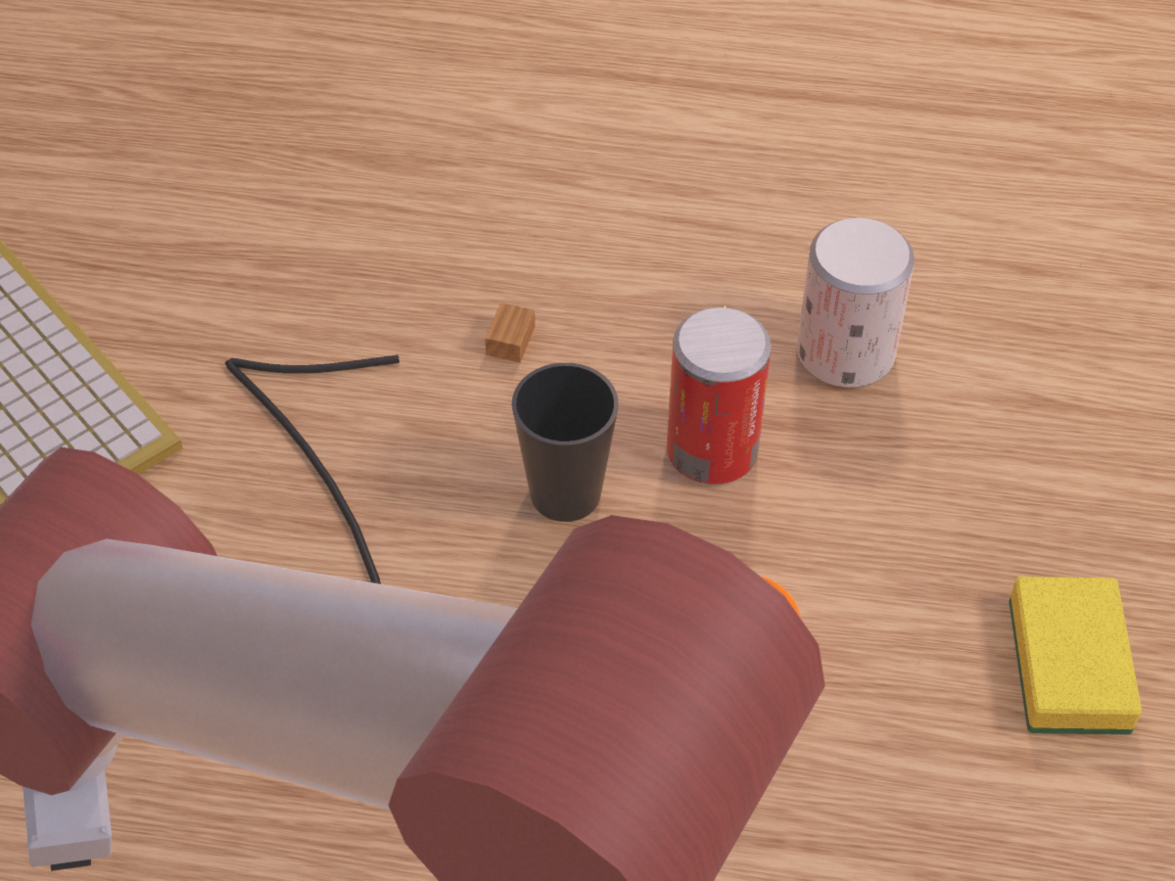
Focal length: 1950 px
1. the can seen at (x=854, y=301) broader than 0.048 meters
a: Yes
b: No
a
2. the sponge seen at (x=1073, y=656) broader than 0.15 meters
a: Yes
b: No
b
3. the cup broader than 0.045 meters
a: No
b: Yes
b
